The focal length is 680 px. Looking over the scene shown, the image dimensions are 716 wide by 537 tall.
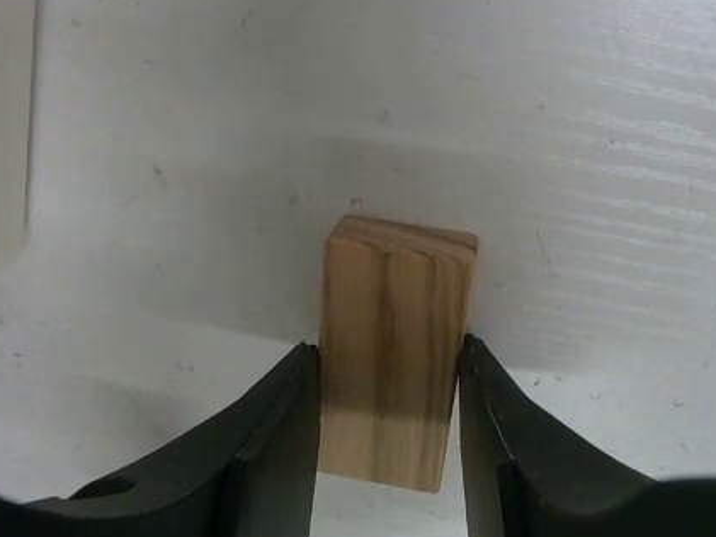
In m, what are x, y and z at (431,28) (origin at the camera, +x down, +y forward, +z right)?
(-0.045, 0.125, 0.014)

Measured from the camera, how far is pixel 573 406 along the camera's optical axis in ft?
0.499

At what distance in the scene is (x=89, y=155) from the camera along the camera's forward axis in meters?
0.152

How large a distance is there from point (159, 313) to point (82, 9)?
6.9 centimetres

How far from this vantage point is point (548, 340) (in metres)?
0.146

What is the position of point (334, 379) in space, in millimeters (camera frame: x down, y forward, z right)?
(23, 142, -5)

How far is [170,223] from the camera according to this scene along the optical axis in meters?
0.155

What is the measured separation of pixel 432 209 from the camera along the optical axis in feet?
0.458

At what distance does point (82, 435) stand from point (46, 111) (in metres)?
0.090

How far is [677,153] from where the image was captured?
0.405 feet

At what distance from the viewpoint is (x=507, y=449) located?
0.276ft

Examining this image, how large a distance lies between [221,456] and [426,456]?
6.8cm

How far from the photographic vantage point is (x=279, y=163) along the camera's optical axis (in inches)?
5.63

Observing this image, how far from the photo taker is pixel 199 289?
160 millimetres

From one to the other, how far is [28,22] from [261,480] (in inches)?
3.99

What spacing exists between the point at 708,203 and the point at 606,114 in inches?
1.07

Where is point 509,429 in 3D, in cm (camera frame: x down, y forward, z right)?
(2.2, 9.1, 2.1)

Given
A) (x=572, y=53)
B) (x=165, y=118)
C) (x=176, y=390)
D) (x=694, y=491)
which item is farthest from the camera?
(x=176, y=390)

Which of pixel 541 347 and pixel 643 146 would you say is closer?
pixel 643 146

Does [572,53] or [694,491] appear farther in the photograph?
[572,53]

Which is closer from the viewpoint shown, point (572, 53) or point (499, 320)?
point (572, 53)

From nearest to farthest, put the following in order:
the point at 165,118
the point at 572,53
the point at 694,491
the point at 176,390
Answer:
the point at 694,491, the point at 572,53, the point at 165,118, the point at 176,390
